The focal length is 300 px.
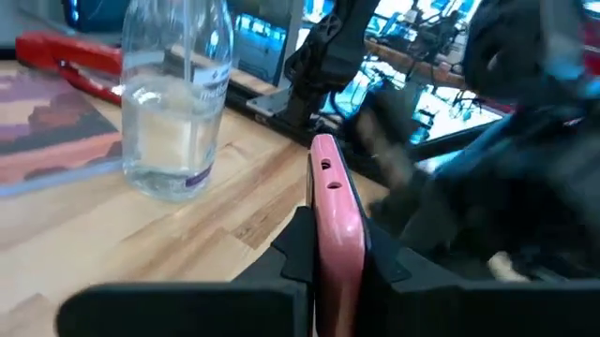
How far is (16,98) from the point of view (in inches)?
13.13

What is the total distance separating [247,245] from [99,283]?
0.372 ft

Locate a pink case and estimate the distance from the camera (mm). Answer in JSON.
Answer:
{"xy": [330, 211], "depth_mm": 82}

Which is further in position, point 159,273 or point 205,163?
point 205,163

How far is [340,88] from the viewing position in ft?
1.424

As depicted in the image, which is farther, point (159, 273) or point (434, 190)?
point (159, 273)

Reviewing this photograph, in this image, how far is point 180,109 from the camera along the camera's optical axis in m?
0.248

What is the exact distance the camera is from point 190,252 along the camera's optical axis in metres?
0.251

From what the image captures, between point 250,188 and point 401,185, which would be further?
point 250,188

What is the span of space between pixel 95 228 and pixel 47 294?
5.9 centimetres

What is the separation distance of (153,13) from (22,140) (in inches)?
7.40

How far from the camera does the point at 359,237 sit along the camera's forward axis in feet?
0.247

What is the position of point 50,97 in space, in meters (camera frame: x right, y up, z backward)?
(-0.295, 0.086, -0.351)

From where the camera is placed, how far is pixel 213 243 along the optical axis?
265 mm

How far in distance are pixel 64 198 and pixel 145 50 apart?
0.477ft

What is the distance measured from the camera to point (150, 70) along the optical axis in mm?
234

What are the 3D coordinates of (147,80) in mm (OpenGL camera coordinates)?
(-121, 72, -237)

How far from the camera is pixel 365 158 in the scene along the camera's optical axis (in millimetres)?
444
